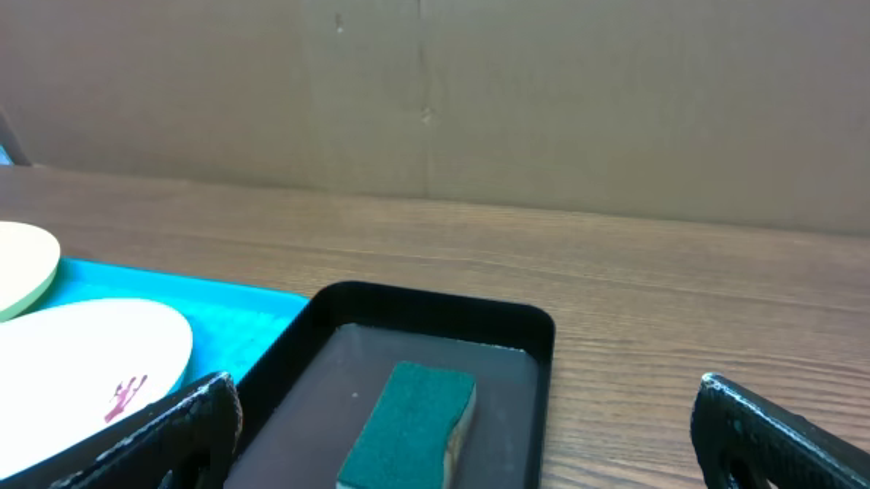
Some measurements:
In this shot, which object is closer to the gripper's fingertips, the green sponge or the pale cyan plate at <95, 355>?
the green sponge
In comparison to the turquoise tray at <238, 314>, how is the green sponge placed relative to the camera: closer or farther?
closer
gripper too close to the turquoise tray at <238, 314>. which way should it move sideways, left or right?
right
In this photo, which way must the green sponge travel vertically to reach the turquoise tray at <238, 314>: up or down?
up
